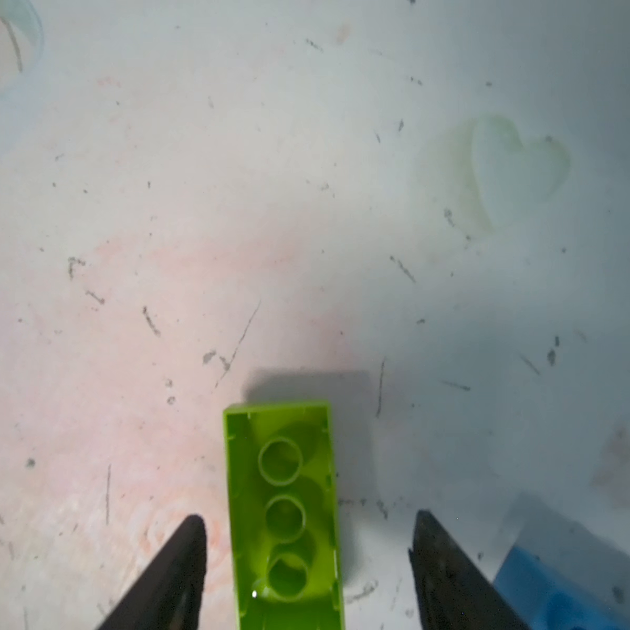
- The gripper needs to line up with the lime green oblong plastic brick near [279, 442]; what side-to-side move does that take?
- Left: 0.2 in.
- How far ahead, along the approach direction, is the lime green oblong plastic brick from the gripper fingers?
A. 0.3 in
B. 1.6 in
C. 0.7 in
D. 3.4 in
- C
